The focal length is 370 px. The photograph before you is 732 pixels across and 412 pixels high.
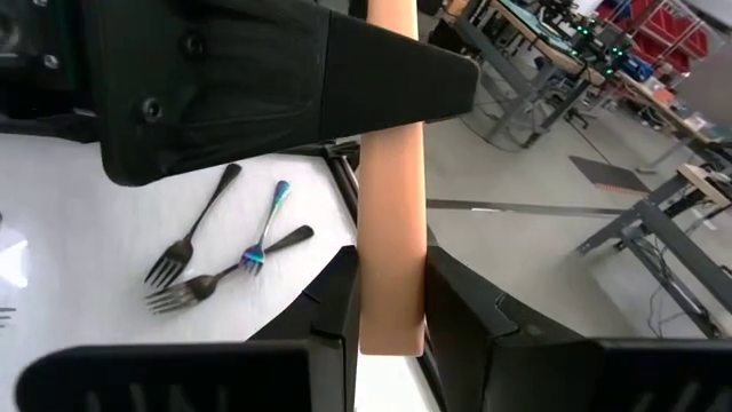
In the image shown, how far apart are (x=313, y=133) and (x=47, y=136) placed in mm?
447

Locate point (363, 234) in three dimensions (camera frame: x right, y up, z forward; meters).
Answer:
(0.000, -0.008, 0.099)

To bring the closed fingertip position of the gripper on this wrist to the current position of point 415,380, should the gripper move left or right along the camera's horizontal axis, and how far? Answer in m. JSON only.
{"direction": "right", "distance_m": 0.045}

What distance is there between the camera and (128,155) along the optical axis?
0.074 m

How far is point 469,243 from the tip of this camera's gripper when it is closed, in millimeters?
2127

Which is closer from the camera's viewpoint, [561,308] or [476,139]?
[561,308]

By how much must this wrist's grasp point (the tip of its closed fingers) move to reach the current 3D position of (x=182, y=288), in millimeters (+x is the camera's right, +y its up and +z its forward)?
(-181, -61, 239)

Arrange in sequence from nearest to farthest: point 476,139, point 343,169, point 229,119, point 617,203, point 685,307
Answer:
1. point 229,119
2. point 343,169
3. point 685,307
4. point 476,139
5. point 617,203

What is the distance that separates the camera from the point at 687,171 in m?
2.166

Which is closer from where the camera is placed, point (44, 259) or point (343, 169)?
point (44, 259)

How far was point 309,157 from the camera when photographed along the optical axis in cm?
57.8

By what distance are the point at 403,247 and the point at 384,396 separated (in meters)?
0.332

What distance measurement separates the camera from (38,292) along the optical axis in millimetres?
299

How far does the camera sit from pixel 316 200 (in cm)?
52.0

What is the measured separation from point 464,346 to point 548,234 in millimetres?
2897

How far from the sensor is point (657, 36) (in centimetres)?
525.8

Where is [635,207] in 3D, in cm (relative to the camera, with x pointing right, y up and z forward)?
(180.6, -2.2, 247.3)

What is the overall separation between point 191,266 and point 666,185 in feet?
9.399

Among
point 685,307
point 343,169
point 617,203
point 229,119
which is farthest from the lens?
point 617,203

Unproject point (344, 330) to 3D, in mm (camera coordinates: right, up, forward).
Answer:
(-3, -21, 64)

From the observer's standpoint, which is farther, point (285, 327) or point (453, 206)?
point (453, 206)

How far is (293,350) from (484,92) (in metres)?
3.992

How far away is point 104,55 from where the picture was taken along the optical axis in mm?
65

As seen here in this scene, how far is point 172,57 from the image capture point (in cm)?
7.5

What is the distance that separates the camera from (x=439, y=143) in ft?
9.302

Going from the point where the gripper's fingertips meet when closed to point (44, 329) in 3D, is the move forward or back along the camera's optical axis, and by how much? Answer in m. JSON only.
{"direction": "forward", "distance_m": 0.176}

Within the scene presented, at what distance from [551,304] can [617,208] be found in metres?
2.111
